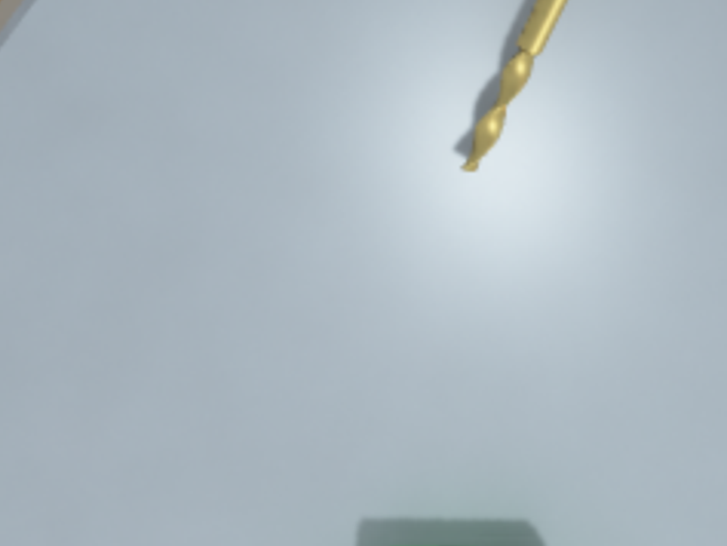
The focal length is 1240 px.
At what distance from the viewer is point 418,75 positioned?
0.307m

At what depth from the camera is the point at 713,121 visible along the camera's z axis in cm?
32.7

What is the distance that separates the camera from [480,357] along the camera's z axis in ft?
1.198

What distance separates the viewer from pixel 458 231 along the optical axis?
33.7cm

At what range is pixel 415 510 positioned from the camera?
40.1 centimetres
